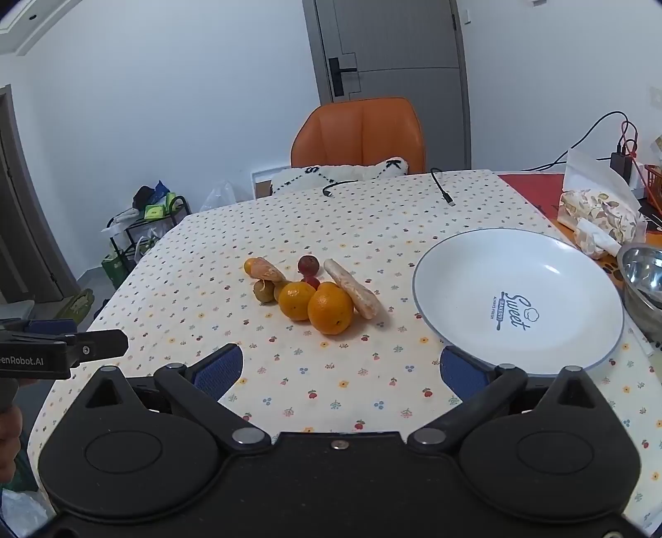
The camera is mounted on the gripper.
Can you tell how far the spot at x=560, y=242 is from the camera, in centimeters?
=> 27.4
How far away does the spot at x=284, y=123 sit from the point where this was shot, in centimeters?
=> 163.1
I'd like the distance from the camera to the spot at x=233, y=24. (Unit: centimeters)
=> 125.6
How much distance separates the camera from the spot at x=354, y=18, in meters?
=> 1.274
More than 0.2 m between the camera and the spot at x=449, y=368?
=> No.
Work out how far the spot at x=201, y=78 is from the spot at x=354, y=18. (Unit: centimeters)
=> 94.8
